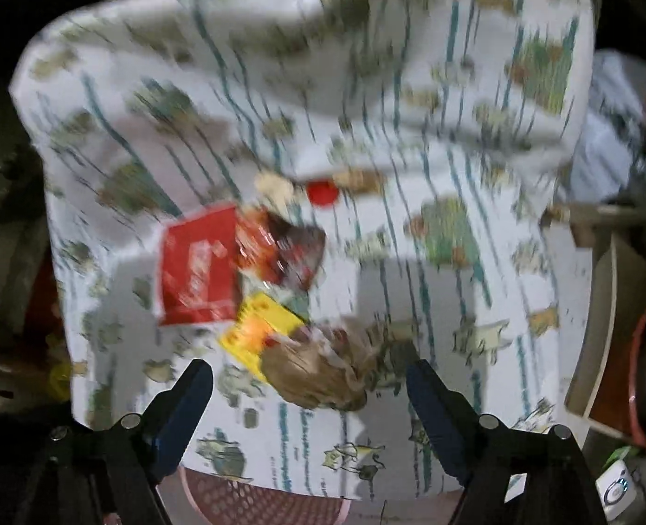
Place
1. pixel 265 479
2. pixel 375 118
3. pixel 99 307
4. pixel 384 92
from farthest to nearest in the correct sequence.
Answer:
1. pixel 99 307
2. pixel 375 118
3. pixel 384 92
4. pixel 265 479

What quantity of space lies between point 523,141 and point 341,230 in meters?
0.217

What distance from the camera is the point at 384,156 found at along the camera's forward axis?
0.246 m

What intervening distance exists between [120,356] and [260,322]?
18.1 cm

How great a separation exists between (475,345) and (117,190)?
340 mm

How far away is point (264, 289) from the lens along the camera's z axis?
0.240 meters

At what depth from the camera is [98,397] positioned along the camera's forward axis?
228 millimetres

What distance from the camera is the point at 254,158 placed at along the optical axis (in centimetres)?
23.5

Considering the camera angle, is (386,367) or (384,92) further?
(384,92)

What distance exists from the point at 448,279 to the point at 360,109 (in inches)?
6.92

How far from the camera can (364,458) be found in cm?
17.5

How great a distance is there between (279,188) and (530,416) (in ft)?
1.020

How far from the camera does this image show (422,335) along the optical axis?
20.8 cm

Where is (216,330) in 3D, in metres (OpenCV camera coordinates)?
(-0.096, 0.060, 0.240)

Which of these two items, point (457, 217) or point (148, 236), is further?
point (148, 236)

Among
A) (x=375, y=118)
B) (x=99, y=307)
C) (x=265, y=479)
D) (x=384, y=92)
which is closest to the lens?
(x=265, y=479)

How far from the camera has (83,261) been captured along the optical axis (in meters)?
0.291

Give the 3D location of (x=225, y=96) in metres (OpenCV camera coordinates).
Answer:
(-0.074, -0.133, 0.189)

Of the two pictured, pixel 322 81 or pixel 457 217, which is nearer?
pixel 322 81

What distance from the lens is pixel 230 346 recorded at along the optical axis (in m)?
0.225

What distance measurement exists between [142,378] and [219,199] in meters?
0.205

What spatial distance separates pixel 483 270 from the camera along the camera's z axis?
0.721 feet

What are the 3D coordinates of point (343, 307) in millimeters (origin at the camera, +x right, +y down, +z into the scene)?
(17, 36, 230)
